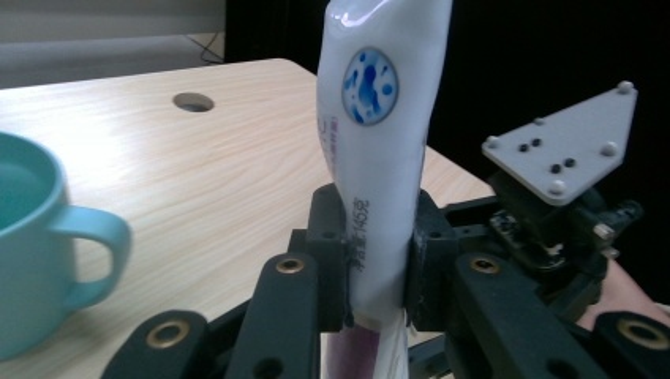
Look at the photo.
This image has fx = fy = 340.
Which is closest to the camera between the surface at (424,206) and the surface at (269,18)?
surface at (424,206)

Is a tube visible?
yes

